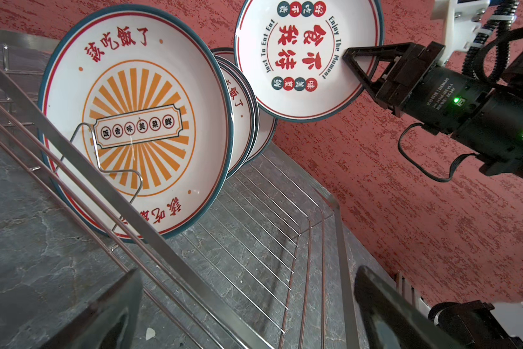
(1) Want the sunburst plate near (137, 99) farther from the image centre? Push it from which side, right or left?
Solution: right
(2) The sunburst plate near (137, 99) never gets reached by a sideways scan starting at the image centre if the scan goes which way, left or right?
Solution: right
